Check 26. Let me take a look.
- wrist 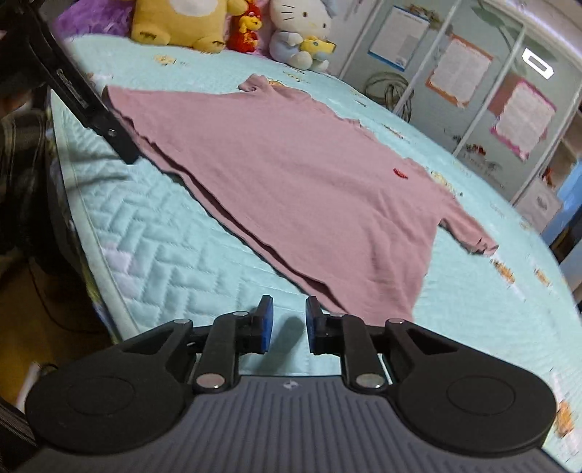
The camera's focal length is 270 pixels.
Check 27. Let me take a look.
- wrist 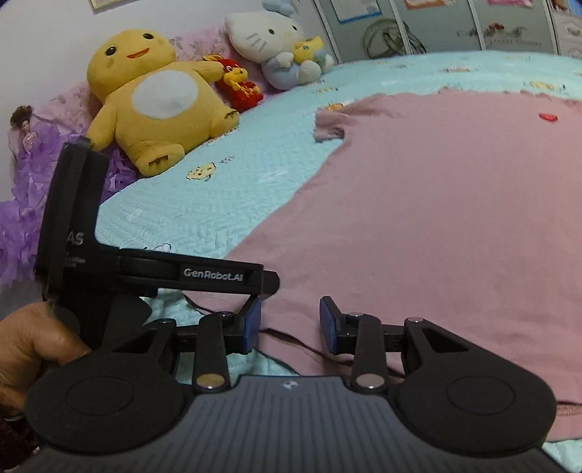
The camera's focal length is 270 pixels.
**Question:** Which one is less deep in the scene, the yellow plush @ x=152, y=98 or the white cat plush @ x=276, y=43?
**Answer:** The yellow plush

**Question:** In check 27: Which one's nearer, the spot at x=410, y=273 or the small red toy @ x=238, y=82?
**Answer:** The spot at x=410, y=273

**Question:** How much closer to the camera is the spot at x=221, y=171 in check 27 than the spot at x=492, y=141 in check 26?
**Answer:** 1.22 meters

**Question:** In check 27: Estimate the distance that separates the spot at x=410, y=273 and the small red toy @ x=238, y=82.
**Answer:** 1.24 meters

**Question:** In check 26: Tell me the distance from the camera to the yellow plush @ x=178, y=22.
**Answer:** 0.71 meters

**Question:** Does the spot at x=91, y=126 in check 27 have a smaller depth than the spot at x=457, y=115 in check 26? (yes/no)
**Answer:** Yes

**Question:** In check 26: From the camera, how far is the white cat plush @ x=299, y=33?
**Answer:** 1.22 meters

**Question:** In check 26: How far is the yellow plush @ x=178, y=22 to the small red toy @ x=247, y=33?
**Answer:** 0.52 meters

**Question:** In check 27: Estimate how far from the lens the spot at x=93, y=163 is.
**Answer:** 0.12 meters

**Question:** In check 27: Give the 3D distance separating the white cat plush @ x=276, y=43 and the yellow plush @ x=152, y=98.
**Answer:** 0.76 meters

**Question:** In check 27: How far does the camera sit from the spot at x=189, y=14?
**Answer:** 1.08 meters

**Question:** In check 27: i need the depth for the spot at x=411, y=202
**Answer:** 0.24 meters

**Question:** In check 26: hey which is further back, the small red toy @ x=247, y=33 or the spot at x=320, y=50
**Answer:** The spot at x=320, y=50

